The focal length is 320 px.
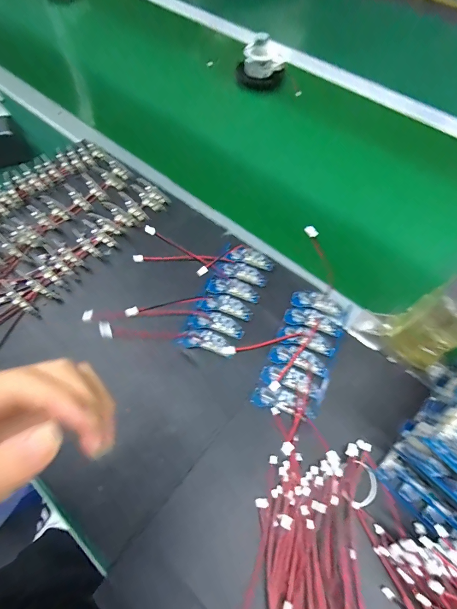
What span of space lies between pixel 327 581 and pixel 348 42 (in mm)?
1497

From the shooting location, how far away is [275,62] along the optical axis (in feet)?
2.087

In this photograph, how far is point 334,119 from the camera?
72.4 centimetres

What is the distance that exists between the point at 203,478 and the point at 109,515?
0.095 m

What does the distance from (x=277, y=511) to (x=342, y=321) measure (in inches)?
8.60

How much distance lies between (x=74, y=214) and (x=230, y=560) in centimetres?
46.6

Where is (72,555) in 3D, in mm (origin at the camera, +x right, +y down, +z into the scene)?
(-203, 326, 416)

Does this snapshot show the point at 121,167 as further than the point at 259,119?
No

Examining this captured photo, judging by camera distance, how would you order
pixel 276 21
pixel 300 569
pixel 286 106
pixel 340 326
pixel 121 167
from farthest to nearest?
pixel 276 21 > pixel 286 106 > pixel 121 167 > pixel 340 326 > pixel 300 569

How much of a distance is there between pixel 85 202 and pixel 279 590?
1.699 ft

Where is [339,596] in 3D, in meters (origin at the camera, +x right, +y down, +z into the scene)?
(0.096, 0.251, 0.275)

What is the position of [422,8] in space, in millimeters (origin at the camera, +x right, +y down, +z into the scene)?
(663, -1015, 1094)

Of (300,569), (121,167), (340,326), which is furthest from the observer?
(121,167)

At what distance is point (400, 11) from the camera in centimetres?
108.4

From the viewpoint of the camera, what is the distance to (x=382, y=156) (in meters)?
0.747

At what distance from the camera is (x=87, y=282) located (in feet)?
1.407

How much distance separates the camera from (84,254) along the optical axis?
43.8 cm

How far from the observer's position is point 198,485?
32.5cm

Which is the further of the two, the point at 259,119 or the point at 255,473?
the point at 259,119

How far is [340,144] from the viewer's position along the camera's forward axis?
763mm

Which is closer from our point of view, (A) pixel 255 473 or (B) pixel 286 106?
(A) pixel 255 473

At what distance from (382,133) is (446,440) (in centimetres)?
70.2

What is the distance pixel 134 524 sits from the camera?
309 millimetres
